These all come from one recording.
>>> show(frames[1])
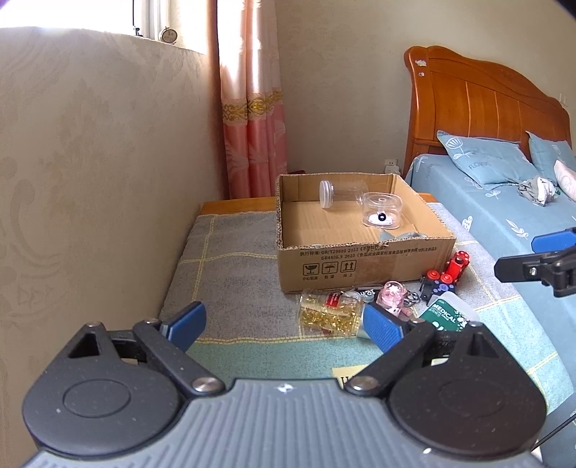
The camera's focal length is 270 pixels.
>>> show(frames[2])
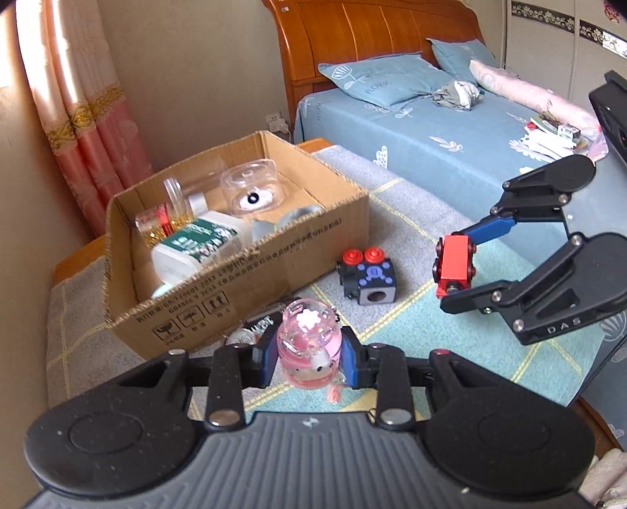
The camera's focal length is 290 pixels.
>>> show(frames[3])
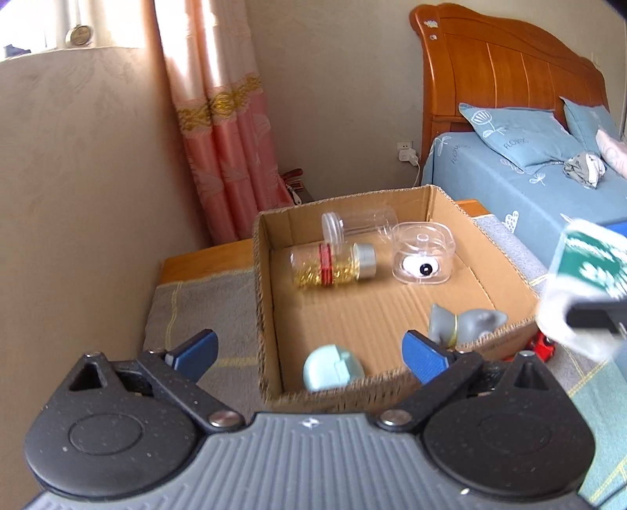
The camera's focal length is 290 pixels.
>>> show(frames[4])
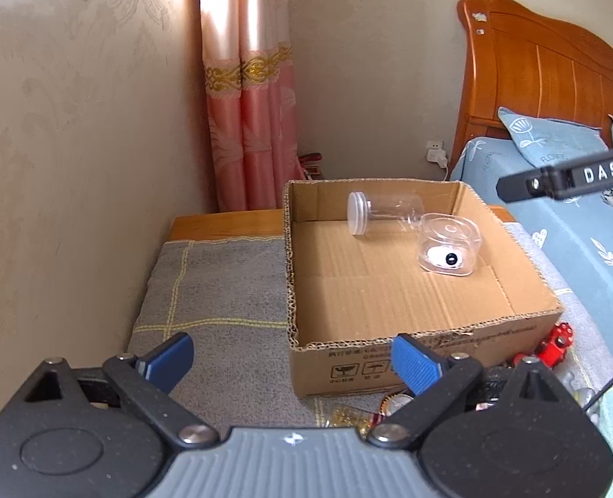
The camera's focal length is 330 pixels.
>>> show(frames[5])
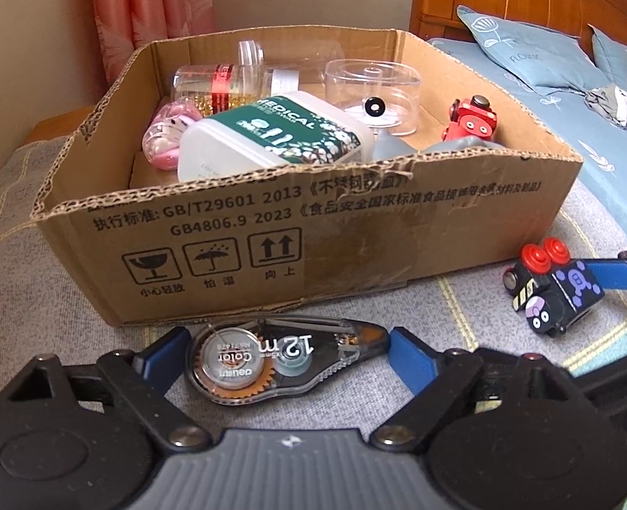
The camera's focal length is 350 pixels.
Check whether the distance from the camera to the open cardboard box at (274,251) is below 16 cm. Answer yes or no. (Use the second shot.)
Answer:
No.
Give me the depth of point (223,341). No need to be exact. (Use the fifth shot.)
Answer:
Roughly 13 cm.
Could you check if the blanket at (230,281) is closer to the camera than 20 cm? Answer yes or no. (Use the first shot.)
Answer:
No.
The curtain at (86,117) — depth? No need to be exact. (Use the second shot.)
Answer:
Roughly 42 cm.
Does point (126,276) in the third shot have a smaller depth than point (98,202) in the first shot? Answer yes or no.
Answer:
No.
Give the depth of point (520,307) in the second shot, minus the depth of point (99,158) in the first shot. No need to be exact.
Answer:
-8 cm.
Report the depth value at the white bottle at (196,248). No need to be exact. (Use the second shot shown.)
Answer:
Roughly 23 cm.
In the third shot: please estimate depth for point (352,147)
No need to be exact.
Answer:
Roughly 130 cm.
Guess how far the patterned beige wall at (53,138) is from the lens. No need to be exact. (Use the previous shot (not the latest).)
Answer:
Roughly 19 cm.
